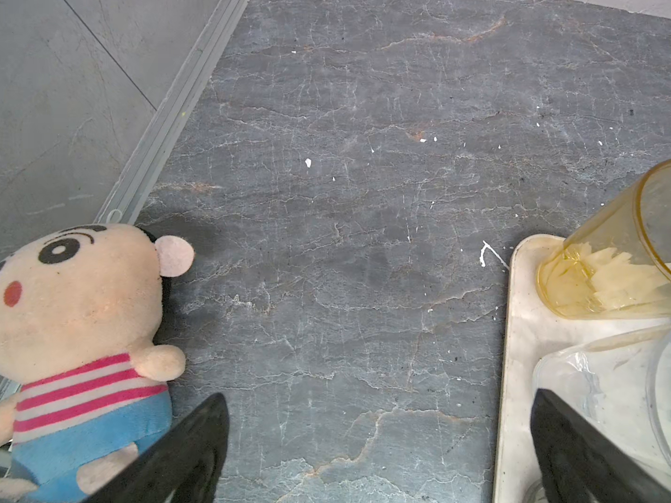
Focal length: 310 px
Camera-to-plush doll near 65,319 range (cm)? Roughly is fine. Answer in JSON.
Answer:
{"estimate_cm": 20}
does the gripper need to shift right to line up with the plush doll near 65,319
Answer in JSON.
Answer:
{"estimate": false}
